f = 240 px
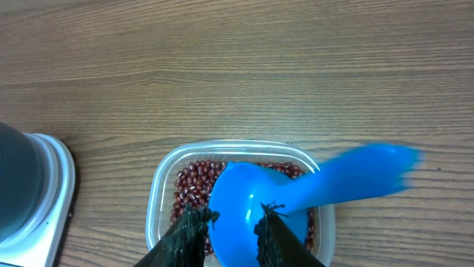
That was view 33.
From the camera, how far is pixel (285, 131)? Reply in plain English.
Estimated at 28.8 centimetres.
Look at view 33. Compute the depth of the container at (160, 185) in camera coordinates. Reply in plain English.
Close to 22.4 centimetres.
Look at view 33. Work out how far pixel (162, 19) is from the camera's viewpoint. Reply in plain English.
It's 38.6 centimetres away.
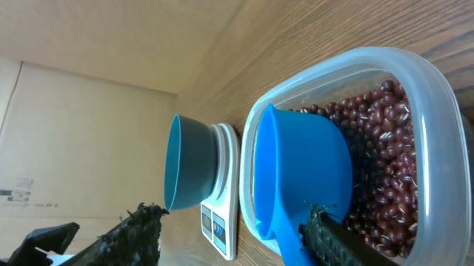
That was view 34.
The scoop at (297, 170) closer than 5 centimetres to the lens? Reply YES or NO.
NO
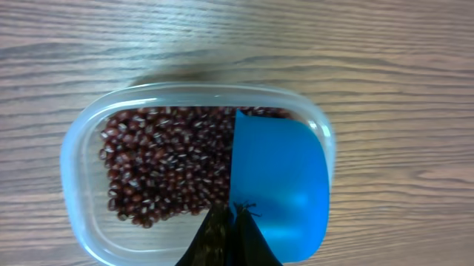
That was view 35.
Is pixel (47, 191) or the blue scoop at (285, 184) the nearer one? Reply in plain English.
the blue scoop at (285, 184)
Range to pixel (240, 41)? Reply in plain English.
It's about 19.5 centimetres away.
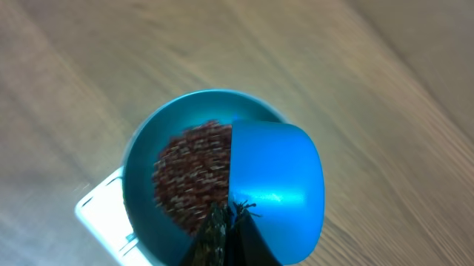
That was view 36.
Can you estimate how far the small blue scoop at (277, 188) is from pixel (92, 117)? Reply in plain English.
Approximately 27.7 centimetres.
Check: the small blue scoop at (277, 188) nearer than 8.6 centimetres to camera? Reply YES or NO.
NO
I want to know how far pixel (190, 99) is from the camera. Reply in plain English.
22.5 centimetres or so.
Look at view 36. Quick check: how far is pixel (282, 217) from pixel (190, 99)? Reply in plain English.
Roughly 15.0 centimetres in a straight line.
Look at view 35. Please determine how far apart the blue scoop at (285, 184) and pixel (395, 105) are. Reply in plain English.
I get 20.0 centimetres.
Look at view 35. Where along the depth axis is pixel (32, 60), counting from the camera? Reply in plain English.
Roughly 17.0 centimetres from the viewpoint.
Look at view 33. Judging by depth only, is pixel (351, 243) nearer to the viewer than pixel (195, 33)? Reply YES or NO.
YES
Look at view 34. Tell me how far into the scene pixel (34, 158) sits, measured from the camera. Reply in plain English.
The camera is 94.2 centimetres from pixel (34, 158).
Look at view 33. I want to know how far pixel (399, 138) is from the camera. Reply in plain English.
Approximately 26.0 centimetres.
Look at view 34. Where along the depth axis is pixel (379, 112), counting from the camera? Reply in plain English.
I'd estimate 13.6 centimetres.
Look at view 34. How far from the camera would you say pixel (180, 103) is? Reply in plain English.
Depth: 107.9 centimetres.
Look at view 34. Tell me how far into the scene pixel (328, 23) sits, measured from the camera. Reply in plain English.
Maybe 24.7 centimetres.
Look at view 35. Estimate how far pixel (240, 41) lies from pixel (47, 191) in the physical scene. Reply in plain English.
The distance is about 20.2 centimetres.
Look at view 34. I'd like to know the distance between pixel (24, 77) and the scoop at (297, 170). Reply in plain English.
approx 117.8 centimetres
